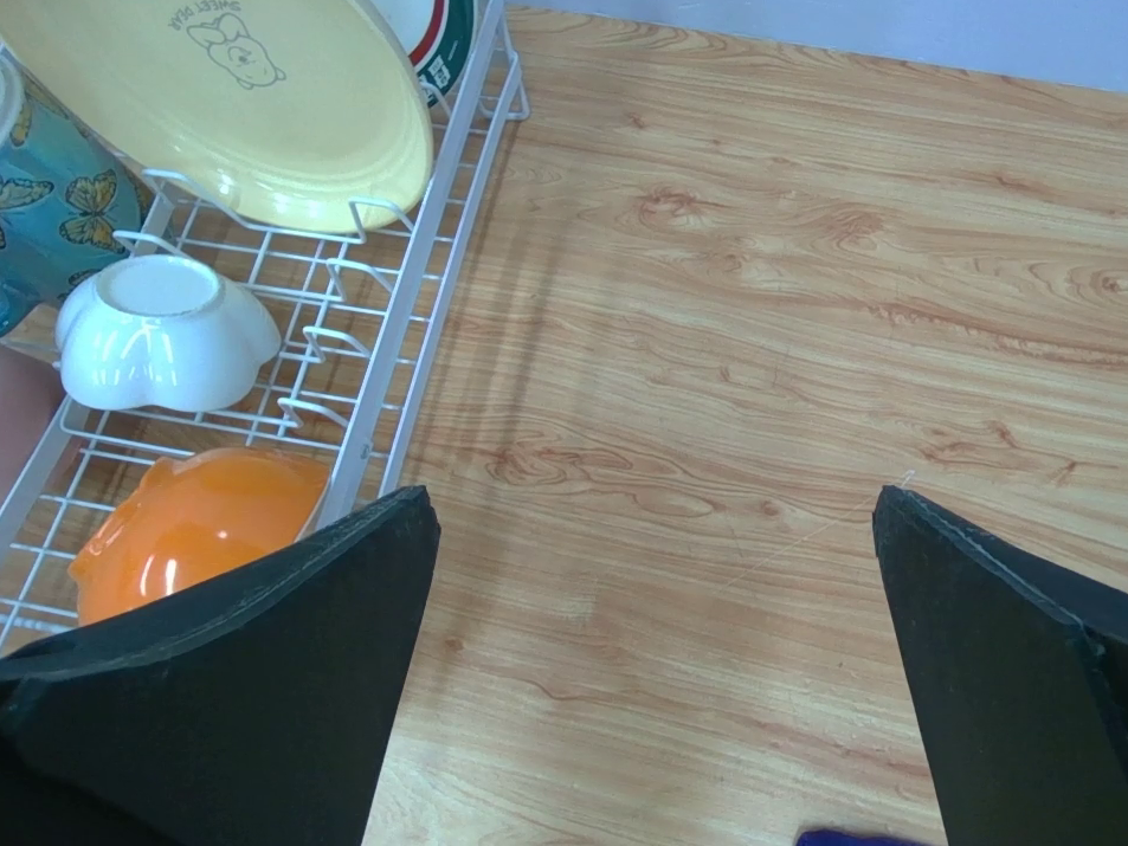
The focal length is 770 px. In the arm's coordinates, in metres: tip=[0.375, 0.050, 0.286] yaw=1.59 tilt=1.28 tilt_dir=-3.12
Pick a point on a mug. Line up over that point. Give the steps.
Mug: pixel (28, 197)
Spot straight below the gripper: (670, 653)
Offset right in the picture ≈ -0.296 m
Offset up in the picture ≈ 0.192 m
Picture right, in the arm's axes = (cos(yaw), sin(yaw)) = (cos(1.59), sin(1.59)) = (-0.019, 1.000)
Picture up, in the arm's axes = (-sin(yaw), cos(yaw)) = (-1.000, -0.019)
Move = offset right · picture right + offset up · picture up = -0.296 · (-0.019, 1.000) + 0.192 · (-1.000, -0.019) = (-0.186, -0.300) m
Goal = tip + move = (0.375, 0.050) + (-0.186, -0.300) = (0.189, -0.250) m
Length of the move = √((-0.186)² + (-0.300)²) = 0.353 m
Lined up before moving (within 0.02 m)? 0.353 ≥ 0.02, so no
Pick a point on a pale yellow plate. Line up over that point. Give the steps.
Pale yellow plate: pixel (249, 90)
Spot straight below the gripper: (670, 653)
Offset right in the picture ≈ -0.204 m
Offset up in the picture ≈ 0.254 m
Picture right, in the arm's axes = (cos(yaw), sin(yaw)) = (cos(1.59), sin(1.59)) = (-0.019, 1.000)
Picture up, in the arm's axes = (-sin(yaw), cos(yaw)) = (-1.000, -0.019)
Move = offset right · picture right + offset up · picture up = -0.204 · (-0.019, 1.000) + 0.254 · (-1.000, -0.019) = (-0.250, -0.209) m
Goal = tip + move = (0.375, 0.050) + (-0.250, -0.209) = (0.125, -0.159) m
Length of the move = √((-0.250)² + (-0.209)²) = 0.326 m
Lined up before moving (within 0.02 m)? 0.326 ≥ 0.02, so no
